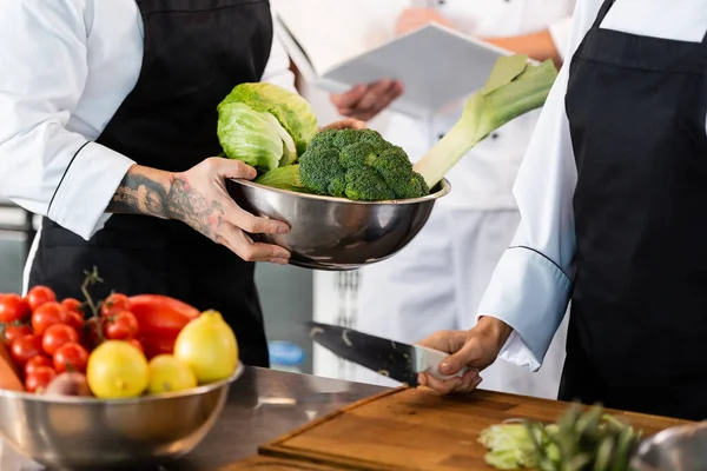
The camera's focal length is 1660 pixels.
* **width (the knife at pixel x=380, y=352):** 4 cm
* **the jacket cuff at pixel x=527, y=304 aperture needed:** 11 cm
* **the green cabbage at pixel x=265, y=125 ↔ the stainless steel bowl at pixel x=337, y=225 distance:** 22 cm
* **the green cabbage at pixel x=265, y=125 est. width:** 13 cm
* **the green cabbage at pixel x=265, y=125 depth (from camera):** 213 cm
